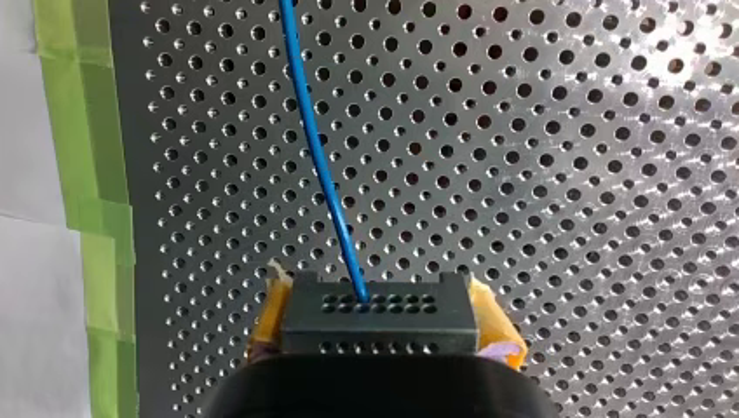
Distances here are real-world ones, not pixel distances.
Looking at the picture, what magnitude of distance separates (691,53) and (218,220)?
0.306m

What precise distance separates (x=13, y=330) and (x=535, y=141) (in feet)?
1.412

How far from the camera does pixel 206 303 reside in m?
0.388

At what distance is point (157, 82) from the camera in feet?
1.096

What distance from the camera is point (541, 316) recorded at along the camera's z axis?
0.359m

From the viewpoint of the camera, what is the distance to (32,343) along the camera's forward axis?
43.0cm

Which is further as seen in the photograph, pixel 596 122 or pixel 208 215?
pixel 208 215

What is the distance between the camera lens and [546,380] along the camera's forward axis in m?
0.376

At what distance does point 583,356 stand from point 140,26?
36.1cm

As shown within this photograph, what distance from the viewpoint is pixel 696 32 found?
0.942 feet

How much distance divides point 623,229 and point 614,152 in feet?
0.164

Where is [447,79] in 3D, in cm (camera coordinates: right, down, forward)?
(4.5, -8.6, 31.1)

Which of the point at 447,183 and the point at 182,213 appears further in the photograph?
the point at 182,213

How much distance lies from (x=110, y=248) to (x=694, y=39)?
0.396 m

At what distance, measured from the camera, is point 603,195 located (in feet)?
1.080

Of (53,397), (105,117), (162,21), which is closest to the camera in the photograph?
(162,21)

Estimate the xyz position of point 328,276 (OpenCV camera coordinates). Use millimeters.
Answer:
(-30, 37, 368)

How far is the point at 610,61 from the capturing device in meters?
0.298

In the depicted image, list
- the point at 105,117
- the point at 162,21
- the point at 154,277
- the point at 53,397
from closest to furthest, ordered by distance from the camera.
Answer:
the point at 162,21 → the point at 105,117 → the point at 154,277 → the point at 53,397

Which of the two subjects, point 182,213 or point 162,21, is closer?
point 162,21

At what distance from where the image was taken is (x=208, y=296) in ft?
1.267

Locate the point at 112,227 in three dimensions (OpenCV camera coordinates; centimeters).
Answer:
(-18.5, 0.3, 37.5)

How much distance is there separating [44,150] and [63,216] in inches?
1.90
